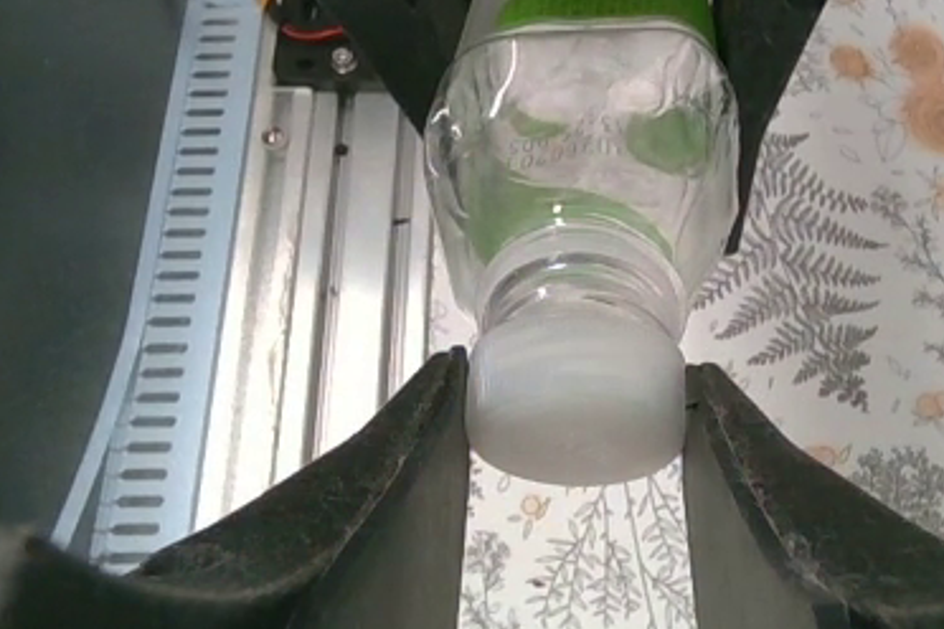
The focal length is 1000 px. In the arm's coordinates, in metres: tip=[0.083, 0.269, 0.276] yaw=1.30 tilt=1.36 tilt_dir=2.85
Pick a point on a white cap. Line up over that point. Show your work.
White cap: at (574, 407)
Going straight down, the gripper lands at: (579, 382)
Error right in the image ~ -0.001 m
Error up in the image ~ -0.008 m
Image right, in the arm's axes = (cos(yaw), sin(yaw)) = (cos(1.30), sin(1.30)) = (0.267, 0.964)
Image up, in the arm's axes = (-sin(yaw), cos(yaw)) = (-0.964, 0.267)
Move = error right * image right + error up * image up = -0.001 * (0.267, 0.964) + (-0.008) * (-0.964, 0.267) = (0.007, -0.003) m
New position = tip + move = (0.083, 0.269) + (0.007, -0.003) = (0.090, 0.266) m
Distance to move = sqrt(0.007**2 + (-0.003)**2) = 0.008 m
Lined up already (within 0.02 m)? 0.008 < 0.02, so yes
